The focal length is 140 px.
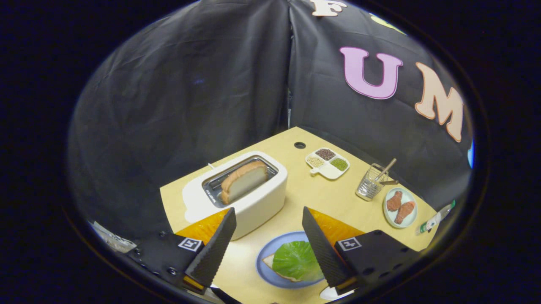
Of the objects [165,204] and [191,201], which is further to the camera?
[165,204]

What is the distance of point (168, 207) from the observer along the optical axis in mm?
330

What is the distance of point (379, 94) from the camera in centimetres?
40.9

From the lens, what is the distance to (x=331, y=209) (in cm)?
37.0

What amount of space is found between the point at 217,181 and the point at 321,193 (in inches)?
12.82

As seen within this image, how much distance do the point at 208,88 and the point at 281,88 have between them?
414 millimetres

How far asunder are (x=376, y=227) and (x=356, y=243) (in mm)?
411

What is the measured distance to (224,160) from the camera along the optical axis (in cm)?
55.6

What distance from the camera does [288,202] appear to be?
39.4 cm

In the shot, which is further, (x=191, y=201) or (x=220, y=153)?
(x=220, y=153)

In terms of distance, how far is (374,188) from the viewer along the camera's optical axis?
0.340 m

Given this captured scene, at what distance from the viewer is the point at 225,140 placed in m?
0.705

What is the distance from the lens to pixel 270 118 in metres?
0.801

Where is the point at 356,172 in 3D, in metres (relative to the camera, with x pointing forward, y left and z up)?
(0.492, -0.337, -0.073)

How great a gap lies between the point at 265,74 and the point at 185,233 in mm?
802

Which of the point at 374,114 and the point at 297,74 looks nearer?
the point at 374,114

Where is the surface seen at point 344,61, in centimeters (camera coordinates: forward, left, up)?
(43.4, -33.2, 51.7)
